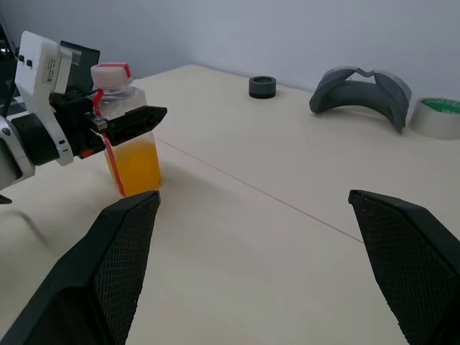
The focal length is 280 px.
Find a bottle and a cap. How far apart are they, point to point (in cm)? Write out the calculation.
Bottle: pixel (133, 163), depth: about 33.4 cm
Cap: pixel (113, 75), depth: about 28.1 cm
Offset in the image plane: about 8.7 cm
Depth offset = 33.4 - 28.1 = 5.3 cm
Straight-line distance = sqrt(offset in the image plane^2 + depth offset^2) = sqrt(8.7^2 + 5.3^2) = 10.2 cm
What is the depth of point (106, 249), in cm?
6.2
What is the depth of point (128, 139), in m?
0.295
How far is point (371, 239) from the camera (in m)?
0.090
